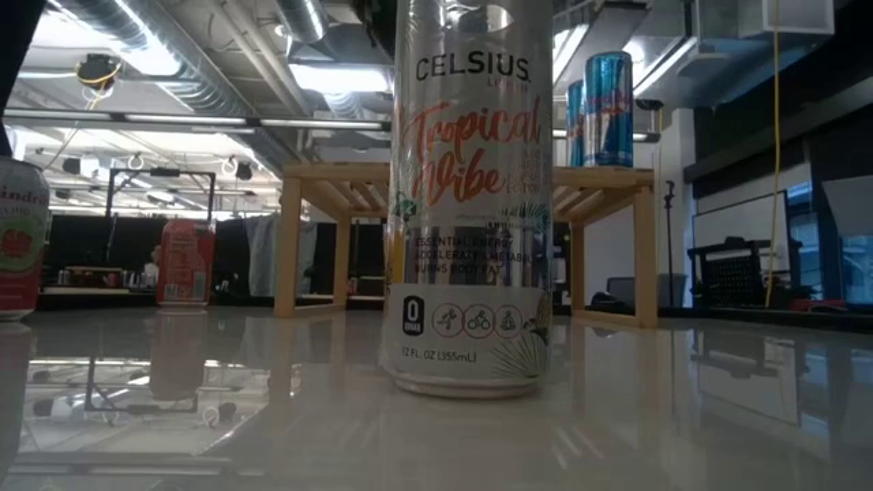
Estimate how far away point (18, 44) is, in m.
0.396
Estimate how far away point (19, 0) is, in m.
0.388
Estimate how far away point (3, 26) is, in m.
0.381
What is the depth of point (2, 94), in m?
0.394
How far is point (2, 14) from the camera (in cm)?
37.7
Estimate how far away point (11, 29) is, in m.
0.388
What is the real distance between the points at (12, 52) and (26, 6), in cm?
4.3
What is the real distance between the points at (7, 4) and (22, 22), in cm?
1.7
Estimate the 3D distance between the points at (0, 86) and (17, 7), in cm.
7.0
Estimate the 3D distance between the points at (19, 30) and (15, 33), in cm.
0.5
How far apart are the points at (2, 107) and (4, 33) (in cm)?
6.3
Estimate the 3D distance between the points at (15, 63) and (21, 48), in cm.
1.4
